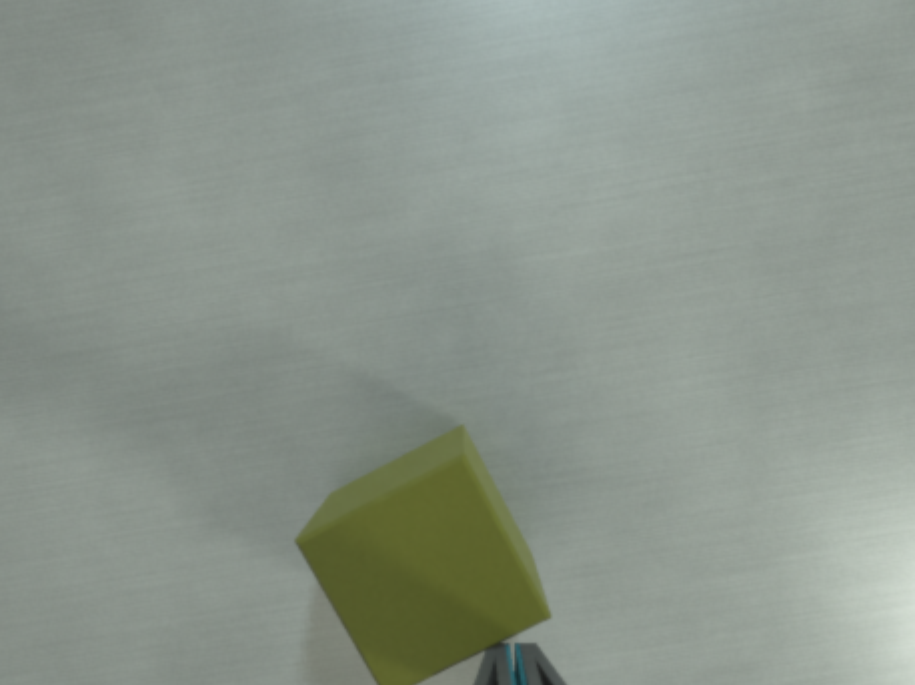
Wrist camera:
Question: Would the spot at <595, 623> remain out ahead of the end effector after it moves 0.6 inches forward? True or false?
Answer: True.

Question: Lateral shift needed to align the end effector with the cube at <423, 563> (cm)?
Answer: 1.7 centimetres to the left.

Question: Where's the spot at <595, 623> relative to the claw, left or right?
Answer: Right.

